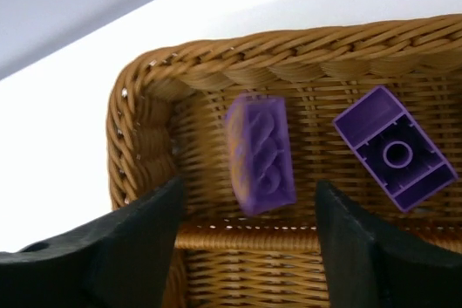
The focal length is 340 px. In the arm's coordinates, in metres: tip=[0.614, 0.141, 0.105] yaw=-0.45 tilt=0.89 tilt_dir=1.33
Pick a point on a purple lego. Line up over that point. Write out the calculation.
Purple lego: pixel (260, 152)
Spot straight below the gripper: (270, 178)
Gap right in the image ~ -0.006 m
Gap up in the image ~ 0.015 m
Image right, in the arm's axes = (cos(yaw), sin(yaw)) = (cos(-0.45), sin(-0.45)) = (0.900, -0.435)
Image up, in the arm's axes = (-sin(yaw), cos(yaw)) = (0.435, 0.900)
Move = gap right * image right + gap up * image up = -0.006 * (0.900, -0.435) + 0.015 * (0.435, 0.900) = (0.001, 0.016) m
Target = tip + move = (0.614, 0.141) + (0.001, 0.016) = (0.615, 0.157) m
Distance to move = sqrt(0.001**2 + 0.016**2) = 0.016 m
Lined up before moving (within 0.02 m)? 0.016 < 0.02, so yes
